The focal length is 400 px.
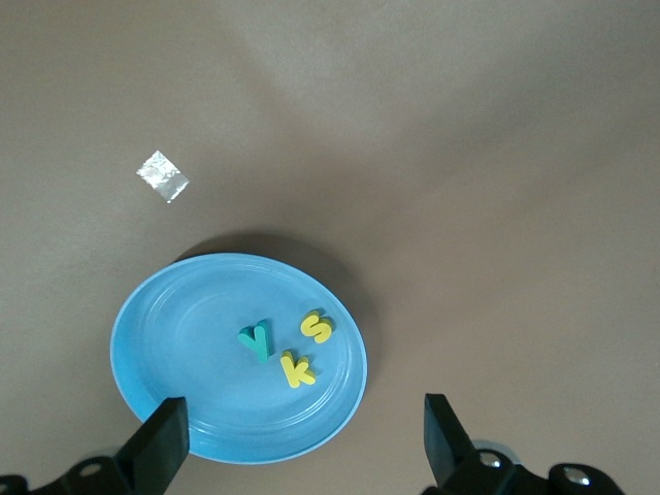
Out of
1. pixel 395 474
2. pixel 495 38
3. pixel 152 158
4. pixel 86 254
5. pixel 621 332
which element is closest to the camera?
pixel 495 38

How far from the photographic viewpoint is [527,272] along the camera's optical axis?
0.30m

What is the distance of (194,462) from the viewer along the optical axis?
37.7cm

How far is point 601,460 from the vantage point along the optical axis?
0.38 meters

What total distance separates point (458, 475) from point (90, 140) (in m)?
0.29

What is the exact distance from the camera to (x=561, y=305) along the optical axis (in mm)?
316

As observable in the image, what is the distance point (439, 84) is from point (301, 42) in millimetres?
91

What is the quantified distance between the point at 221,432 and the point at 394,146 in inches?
11.06

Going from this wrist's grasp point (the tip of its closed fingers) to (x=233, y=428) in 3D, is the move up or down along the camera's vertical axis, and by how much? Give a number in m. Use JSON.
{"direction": "down", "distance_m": 0.094}

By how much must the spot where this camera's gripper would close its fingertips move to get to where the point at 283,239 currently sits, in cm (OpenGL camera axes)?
(-2.6, 7.1, -13.0)

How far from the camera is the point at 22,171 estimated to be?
0.901 feet

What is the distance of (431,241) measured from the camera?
296 mm

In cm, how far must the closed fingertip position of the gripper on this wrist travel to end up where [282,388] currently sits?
18.4

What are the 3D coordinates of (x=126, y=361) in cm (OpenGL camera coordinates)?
(-16.1, -8.5, -31.0)

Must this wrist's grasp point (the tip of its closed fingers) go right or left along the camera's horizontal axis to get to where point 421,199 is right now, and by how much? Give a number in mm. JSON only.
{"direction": "right", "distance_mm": 73}

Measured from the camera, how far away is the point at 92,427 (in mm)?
360

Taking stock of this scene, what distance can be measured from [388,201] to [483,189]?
67mm

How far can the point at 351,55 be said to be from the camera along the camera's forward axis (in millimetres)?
249

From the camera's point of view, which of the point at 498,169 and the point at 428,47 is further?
the point at 498,169

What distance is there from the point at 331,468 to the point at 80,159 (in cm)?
33.9

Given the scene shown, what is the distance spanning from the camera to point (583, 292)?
1.023ft

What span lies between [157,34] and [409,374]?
1.019ft

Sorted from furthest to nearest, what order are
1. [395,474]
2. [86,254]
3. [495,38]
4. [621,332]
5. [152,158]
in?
[395,474], [621,332], [86,254], [152,158], [495,38]

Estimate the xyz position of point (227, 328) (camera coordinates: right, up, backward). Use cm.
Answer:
(-8.4, -6.1, -31.6)

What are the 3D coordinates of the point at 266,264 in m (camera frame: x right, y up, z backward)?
(-0.047, -0.009, -0.283)

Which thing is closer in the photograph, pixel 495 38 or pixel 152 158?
pixel 495 38

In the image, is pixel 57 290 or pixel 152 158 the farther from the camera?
pixel 57 290
